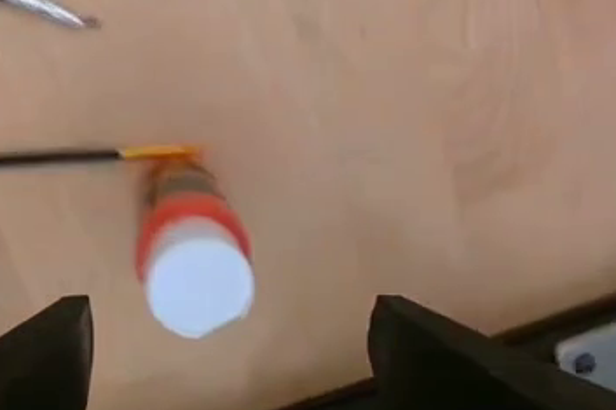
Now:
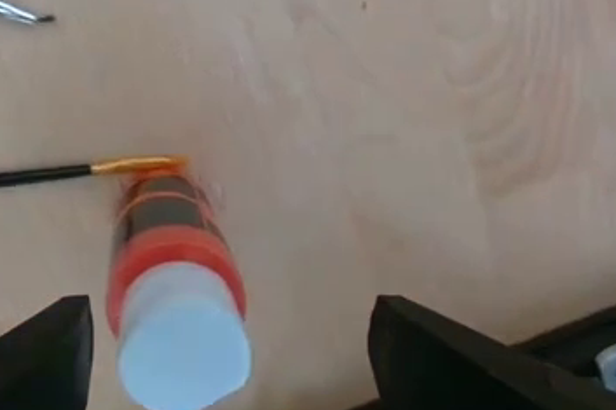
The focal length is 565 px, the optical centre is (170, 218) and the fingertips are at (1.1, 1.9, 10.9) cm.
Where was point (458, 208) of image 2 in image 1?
[439, 210]
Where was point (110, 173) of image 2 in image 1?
[135, 159]
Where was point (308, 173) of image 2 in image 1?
[309, 172]
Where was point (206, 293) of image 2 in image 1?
[218, 239]
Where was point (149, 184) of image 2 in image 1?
[169, 168]
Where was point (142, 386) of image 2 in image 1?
[168, 307]
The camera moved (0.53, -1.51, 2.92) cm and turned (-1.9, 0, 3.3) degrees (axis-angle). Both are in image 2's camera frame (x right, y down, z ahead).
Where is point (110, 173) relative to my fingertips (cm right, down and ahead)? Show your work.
Match in image 1: (135, 159)
Lens distortion: small
Without the rotation = (135, 159) rotated by (1.9, 0, -3.3) degrees = (131, 142)
Shift in y = 142 - 173 = -31 px
Pixels from centre = 142 - 218 = -76 px
Depth = (focal length * move down - pixels from centre * move ahead) / shift = (565 * (-1.51) - (-76) * 2.92) / (-31) = (-853.15 - (-221.92)) / (-31) = -631.23 / (-31) = 20.4 cm
Right of the camera = (x - centre x) * depth / focal length = (110 - 170) * 20.4 / 565 = -2.2 cm
Down from the camera = (y - centre y) * depth / focal length = (173 - 218) * 20.4 / 565 = -1.6 cm
From the fingertips = (right, down, depth) - fingertips = (-2.2, -1.6, 20.4) - (1.1, 1.9, 10.9) = (-3.3, -3.5, 9.5) cm
Between the fingers? no
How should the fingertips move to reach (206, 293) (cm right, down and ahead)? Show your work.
Match in image 1: (218, 239)
Lens distortion: small
Without the rotation = (218, 239) rotated by (1.9, 0, -3.3) degrees = (219, 217)
Shift in y = 217 - 293 = -76 px
Pixels from centre = 217 - 218 = -1 px
Depth = (focal length * move down - pixels from centre * move ahead) / shift = (565 * (-1.51) - (-1) * 2.92) / (-76) = (-853.15 - (-2.92)) / (-76) = -850.23 / (-76) = 11.2 cm
Right of the camera = (x - centre x) * depth / focal length = (206 - 170) * 11.2 / 565 = 0.7 cm
Down from the camera = (y - centre y) * depth / focal length = (293 - 218) * 11.2 / 565 = 1.5 cm
From the fingertips = (right, down, depth) - fingertips = (0.7, 1.5, 11.2) - (1.1, 1.9, 10.9) = (-0.4, -0.4, 0.3) cm
Between the fingers? yes
